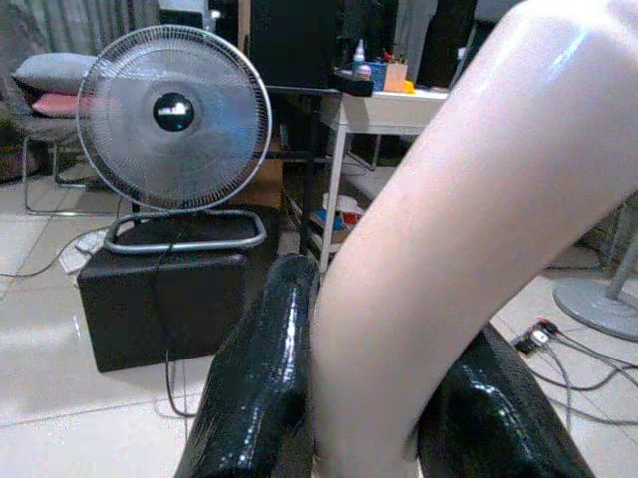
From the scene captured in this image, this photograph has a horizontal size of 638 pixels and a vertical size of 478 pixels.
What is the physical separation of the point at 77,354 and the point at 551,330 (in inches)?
51.88

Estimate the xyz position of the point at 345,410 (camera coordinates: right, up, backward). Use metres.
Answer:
(0.004, -0.028, -0.064)

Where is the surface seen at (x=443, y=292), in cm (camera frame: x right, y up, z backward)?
(1.8, -0.8, -5.7)

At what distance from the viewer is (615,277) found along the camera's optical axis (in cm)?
137.2

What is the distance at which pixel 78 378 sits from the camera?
935mm

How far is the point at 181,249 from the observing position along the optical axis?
94.8cm

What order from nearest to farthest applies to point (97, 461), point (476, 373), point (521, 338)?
point (476, 373) < point (97, 461) < point (521, 338)

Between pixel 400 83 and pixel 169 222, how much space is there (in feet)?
2.627

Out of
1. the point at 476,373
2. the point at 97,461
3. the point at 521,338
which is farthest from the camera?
the point at 521,338

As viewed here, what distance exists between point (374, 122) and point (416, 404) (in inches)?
48.69

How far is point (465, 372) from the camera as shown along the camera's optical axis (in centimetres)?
5.8

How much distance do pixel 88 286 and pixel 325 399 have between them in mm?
939

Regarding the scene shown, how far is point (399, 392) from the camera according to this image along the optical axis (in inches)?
2.44

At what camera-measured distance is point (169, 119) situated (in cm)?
88.1

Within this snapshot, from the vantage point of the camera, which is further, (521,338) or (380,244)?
(521,338)

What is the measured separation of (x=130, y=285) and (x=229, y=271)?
0.217m

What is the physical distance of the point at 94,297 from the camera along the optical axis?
873 mm

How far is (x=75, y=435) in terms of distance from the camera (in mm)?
823

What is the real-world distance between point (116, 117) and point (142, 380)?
60.4 cm

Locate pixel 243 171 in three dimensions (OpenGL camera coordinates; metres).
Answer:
(-0.172, 0.144, -0.943)

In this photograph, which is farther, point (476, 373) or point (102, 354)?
point (102, 354)

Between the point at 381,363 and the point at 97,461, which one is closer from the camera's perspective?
the point at 381,363

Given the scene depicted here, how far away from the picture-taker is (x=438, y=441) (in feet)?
0.201
